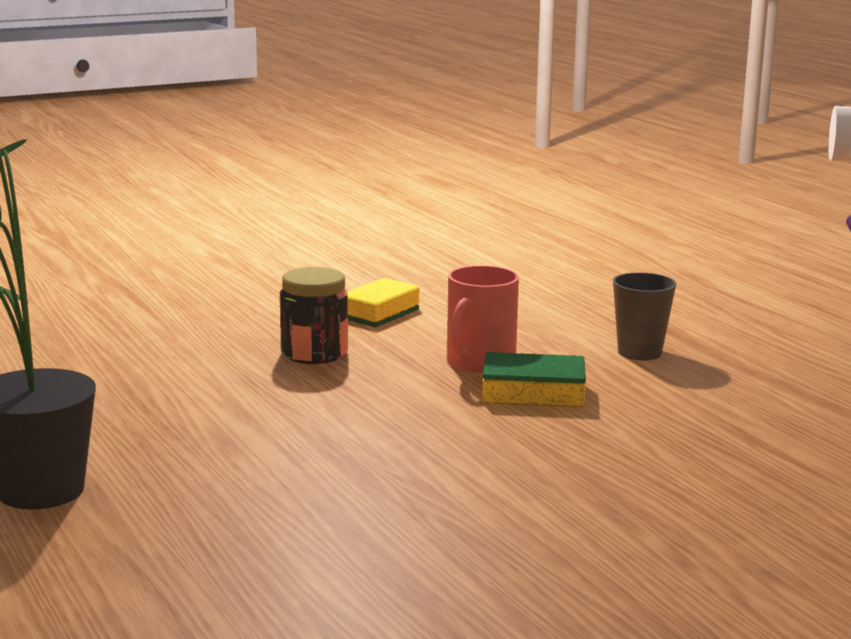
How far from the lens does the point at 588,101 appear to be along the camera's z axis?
10.561ft

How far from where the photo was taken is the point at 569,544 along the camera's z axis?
126.6cm

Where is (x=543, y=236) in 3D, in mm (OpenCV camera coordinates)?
(175, -123, 2184)

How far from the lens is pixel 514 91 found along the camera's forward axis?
10.898 ft

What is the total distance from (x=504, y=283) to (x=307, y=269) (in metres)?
0.228

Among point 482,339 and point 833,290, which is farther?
point 833,290

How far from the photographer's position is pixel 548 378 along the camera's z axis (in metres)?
1.550

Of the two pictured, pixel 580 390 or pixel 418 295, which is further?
pixel 418 295

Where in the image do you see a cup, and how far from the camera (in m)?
[642,313], 1.668 m

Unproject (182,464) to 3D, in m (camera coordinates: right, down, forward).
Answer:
(-0.234, 0.140, 1.409)

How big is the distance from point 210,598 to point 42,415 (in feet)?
0.773

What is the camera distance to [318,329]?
1.650 meters

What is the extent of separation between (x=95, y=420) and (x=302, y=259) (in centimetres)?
60.6

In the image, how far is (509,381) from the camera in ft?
5.103

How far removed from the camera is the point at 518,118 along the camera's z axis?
3.024 metres

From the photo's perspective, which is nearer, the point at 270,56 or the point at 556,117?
the point at 556,117

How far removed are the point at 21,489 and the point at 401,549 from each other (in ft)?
1.138

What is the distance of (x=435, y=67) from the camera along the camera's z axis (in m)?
3.608
